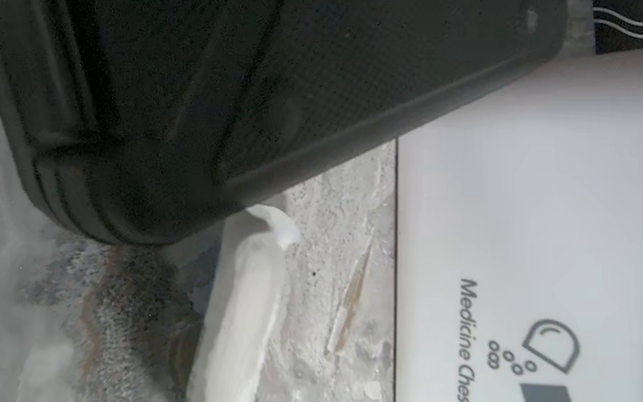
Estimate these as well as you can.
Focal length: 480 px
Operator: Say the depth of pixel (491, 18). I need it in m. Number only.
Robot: 0.165
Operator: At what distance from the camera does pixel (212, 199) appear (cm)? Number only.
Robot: 9.2
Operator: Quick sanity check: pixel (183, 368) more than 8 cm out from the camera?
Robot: yes
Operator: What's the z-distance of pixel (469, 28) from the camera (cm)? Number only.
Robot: 15.7
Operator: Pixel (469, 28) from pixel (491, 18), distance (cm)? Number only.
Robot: 1.2
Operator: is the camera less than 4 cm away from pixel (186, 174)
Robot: no
